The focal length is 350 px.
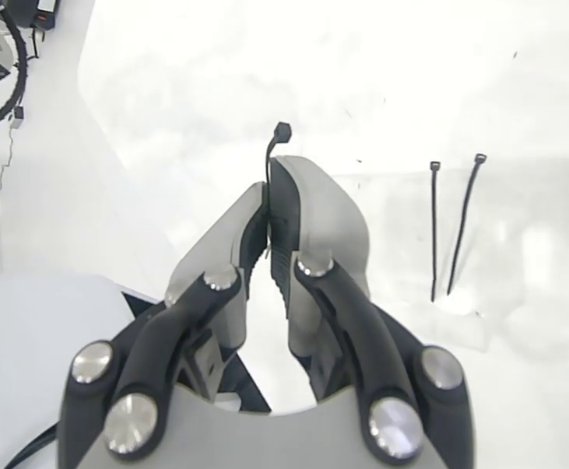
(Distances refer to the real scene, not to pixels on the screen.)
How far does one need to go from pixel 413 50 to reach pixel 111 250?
82.60 inches

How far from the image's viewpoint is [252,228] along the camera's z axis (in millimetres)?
105

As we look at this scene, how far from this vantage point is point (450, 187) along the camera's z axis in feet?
0.718

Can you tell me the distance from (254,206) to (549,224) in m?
0.171

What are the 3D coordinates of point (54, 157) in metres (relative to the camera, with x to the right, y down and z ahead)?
(-1.767, -0.600, 2.499)

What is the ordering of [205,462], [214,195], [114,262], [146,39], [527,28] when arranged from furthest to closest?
[114,262], [146,39], [214,195], [527,28], [205,462]

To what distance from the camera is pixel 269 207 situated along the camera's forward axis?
11.7 centimetres

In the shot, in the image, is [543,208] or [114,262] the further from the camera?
[114,262]

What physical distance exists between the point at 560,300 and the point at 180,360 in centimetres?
20.4

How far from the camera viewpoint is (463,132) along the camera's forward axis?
0.209m

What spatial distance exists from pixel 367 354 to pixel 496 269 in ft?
0.566

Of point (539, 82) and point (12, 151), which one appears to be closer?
point (539, 82)

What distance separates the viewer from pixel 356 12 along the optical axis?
0.781ft

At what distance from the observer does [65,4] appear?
216.0 cm

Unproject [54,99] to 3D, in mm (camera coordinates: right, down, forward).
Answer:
(-1773, -1041, 2436)

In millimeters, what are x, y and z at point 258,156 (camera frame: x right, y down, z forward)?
(-25, -75, 315)

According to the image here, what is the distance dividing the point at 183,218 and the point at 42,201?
297.0cm

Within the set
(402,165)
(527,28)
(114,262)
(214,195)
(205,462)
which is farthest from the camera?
(114,262)

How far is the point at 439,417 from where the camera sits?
0.070m

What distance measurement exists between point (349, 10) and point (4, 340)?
430mm

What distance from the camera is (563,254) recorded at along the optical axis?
19.1 centimetres

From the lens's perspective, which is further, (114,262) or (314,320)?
(114,262)

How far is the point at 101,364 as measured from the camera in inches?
2.83
